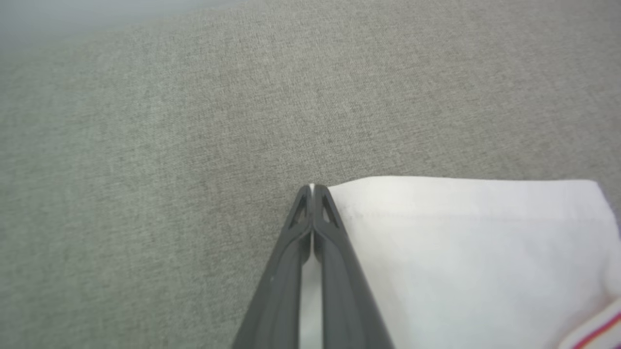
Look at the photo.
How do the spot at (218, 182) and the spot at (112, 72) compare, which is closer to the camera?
spot at (218, 182)
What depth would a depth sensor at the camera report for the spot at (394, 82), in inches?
4.3
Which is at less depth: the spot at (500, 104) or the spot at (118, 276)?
spot at (118, 276)
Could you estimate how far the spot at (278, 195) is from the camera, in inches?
3.6
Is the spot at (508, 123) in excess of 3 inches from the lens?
Yes.
